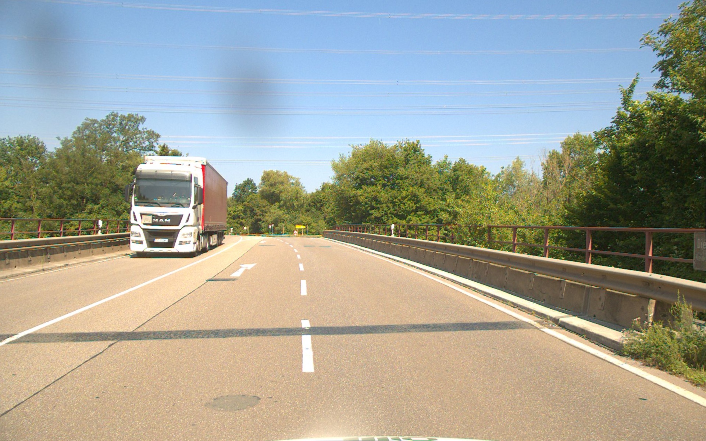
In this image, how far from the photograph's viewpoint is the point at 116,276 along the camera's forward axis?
50.8 feet

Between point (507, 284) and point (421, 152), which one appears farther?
point (421, 152)

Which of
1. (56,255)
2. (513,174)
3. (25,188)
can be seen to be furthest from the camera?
(513,174)

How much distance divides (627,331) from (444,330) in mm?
2363

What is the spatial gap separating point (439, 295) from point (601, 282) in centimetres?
381

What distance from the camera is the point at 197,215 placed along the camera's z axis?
953 inches

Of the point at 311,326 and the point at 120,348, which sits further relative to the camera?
the point at 311,326

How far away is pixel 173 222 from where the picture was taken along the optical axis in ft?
78.3

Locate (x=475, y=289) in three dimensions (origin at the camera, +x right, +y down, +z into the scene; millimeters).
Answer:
(2552, 1517, 12971)

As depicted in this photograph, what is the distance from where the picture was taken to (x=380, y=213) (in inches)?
2397

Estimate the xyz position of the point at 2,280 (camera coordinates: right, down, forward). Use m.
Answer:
(-8.57, 1.45, 14.25)

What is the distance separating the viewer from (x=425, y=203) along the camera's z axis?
6099 centimetres

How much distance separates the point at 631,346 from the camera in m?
6.79

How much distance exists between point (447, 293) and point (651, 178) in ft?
17.3

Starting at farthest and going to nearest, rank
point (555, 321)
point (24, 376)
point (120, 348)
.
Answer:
1. point (555, 321)
2. point (120, 348)
3. point (24, 376)

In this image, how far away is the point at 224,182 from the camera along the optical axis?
3727cm

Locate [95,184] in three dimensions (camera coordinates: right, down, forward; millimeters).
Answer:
(-25034, -2971, 56353)

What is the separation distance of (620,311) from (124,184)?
184 feet

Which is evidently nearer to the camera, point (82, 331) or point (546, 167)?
point (82, 331)

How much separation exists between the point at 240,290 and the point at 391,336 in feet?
18.6

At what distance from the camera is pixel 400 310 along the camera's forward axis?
32.4 ft

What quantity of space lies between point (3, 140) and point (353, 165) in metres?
38.9

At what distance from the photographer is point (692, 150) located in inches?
468
